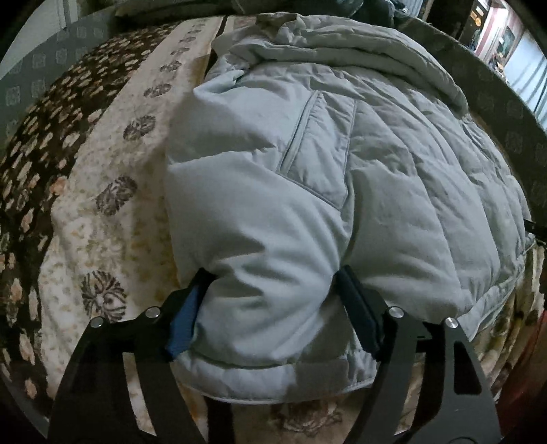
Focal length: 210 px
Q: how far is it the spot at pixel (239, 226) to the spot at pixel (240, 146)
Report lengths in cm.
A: 5.1 cm.
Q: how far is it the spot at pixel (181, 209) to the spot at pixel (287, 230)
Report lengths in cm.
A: 5.7 cm.
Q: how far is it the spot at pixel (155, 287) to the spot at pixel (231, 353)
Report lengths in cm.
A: 8.2 cm.
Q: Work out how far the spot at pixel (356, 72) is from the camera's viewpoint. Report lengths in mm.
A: 208 mm.
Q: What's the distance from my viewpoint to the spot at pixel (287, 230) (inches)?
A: 3.8 in.
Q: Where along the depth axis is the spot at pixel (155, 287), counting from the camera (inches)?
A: 5.0 in.
